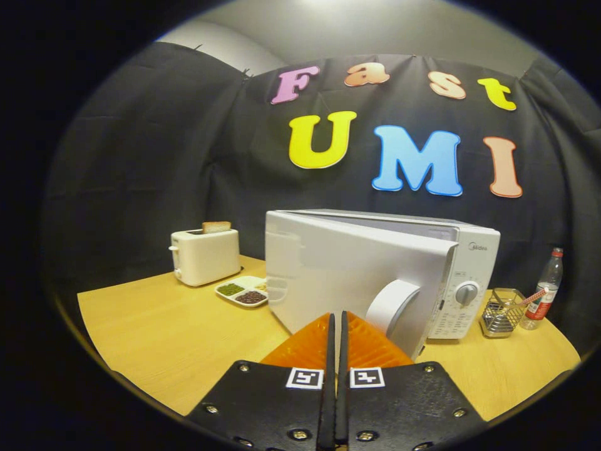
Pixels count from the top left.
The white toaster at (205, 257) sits 549mm from the camera.
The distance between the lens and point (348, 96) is 756mm.
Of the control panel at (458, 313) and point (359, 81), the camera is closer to the control panel at (458, 313).
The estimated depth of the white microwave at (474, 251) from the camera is 209mm.
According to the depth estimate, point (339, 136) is 770mm from the camera.
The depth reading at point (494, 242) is 191mm.
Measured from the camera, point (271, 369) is 64mm away.
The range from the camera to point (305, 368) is 71mm.
